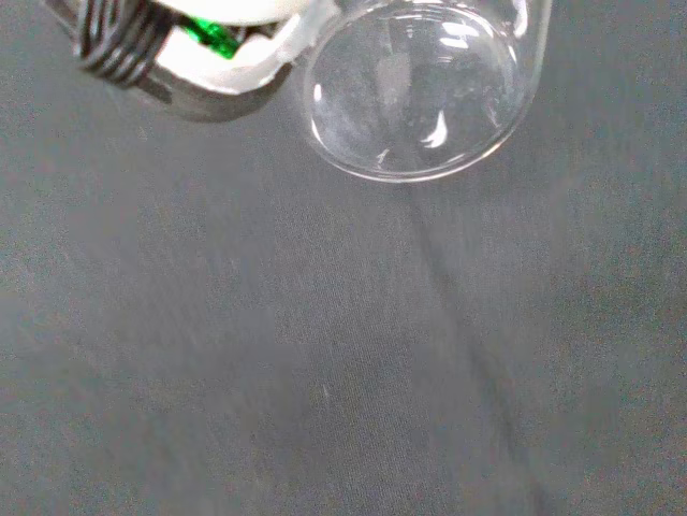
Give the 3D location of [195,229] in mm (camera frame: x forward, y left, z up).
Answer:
(240, 55, 11)

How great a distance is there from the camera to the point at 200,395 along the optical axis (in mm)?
202

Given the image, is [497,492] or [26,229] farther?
[26,229]

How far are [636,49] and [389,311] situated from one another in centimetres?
15.9

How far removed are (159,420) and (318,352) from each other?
2.04 inches

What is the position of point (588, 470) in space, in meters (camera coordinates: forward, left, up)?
(0.179, -0.065, -0.057)

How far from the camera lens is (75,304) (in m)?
0.226

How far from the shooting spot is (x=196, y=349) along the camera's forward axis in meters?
0.211

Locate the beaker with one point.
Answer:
(419,90)

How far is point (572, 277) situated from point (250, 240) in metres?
0.110

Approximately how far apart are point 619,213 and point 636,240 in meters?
0.012

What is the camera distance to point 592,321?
0.204m

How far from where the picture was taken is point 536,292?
0.212m

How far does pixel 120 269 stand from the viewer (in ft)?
0.763

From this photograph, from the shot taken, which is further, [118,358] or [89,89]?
[89,89]

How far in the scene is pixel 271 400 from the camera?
7.83 inches

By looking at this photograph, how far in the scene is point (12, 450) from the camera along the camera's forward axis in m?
0.197
